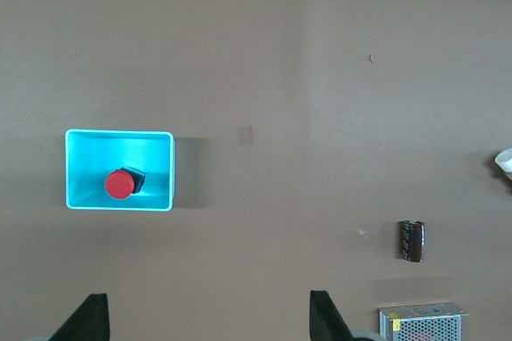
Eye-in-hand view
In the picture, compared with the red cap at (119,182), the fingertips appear lower.
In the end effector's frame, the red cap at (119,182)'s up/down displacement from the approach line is 21 millimeters up.
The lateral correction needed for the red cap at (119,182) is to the left.
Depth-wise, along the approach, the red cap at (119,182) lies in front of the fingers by 292 millimeters.
